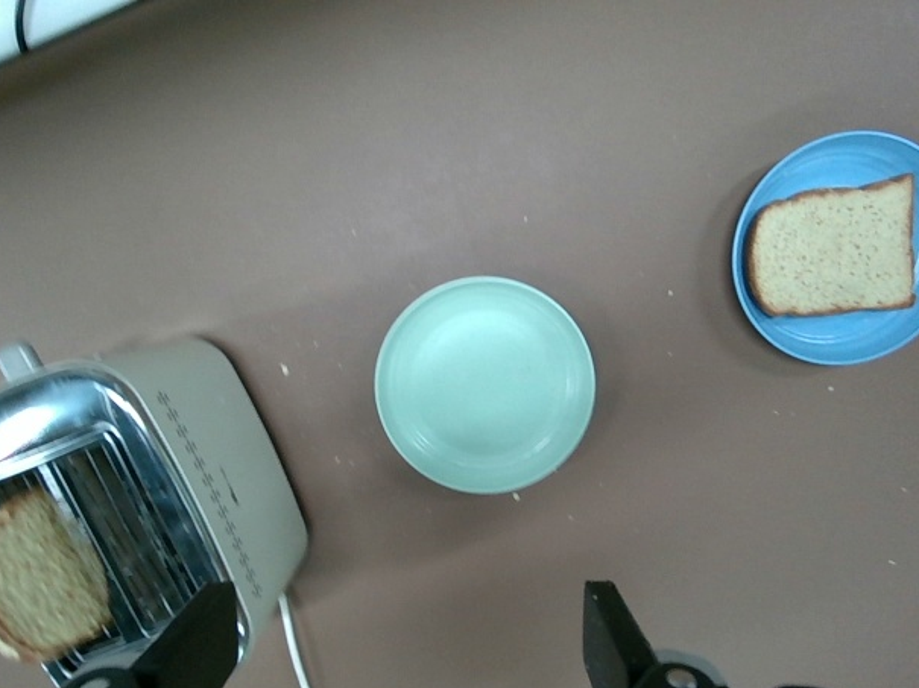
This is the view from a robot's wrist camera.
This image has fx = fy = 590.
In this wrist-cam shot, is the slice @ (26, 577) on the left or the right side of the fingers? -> left
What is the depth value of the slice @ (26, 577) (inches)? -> about 15.0 in
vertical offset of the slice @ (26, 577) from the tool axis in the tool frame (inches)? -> down: 3.6 in
